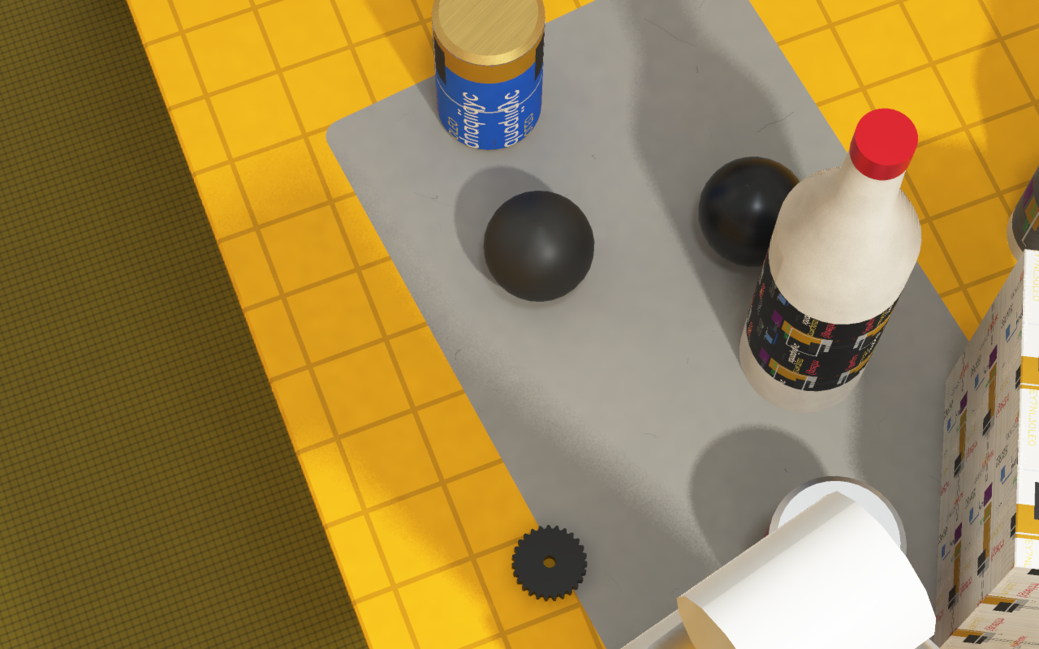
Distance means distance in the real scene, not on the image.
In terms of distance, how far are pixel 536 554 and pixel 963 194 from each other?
1.165 feet

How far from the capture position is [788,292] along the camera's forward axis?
113.2 cm

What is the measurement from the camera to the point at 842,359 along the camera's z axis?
3.907 feet

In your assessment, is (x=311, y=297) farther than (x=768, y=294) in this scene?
Yes

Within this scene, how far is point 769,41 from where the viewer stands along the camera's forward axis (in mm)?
1365

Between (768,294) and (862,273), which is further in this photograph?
(768,294)

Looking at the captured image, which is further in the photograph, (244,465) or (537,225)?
(244,465)

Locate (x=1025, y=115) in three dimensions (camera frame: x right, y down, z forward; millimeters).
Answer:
(321, -132, 1348)

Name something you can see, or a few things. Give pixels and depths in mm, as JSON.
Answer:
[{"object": "ball", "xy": [538, 246], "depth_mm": 1244}]

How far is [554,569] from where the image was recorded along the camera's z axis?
1233 millimetres

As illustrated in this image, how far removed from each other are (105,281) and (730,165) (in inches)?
47.20

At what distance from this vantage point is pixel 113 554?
2215 millimetres

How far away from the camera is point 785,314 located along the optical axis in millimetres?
1156

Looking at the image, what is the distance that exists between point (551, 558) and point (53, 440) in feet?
3.738

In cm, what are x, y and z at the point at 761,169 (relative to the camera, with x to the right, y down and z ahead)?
(14.4, -9.2, 126.3)

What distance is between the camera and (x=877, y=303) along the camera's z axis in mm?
1116

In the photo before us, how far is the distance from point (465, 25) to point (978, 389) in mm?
357

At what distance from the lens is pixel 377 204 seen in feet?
4.338
